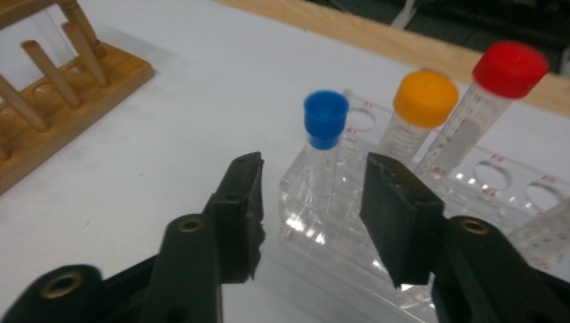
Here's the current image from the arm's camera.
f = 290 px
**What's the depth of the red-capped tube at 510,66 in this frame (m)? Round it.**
Approx. 0.10 metres

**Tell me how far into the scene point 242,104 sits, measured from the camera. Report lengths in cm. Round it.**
Approx. 27 centimetres

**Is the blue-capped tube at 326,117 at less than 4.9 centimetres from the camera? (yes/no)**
No

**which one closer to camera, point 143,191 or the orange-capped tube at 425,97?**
The orange-capped tube at 425,97

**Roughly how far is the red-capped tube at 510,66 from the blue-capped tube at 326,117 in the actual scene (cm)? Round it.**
Approx. 7 centimetres

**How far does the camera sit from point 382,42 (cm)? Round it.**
Approx. 36 centimetres

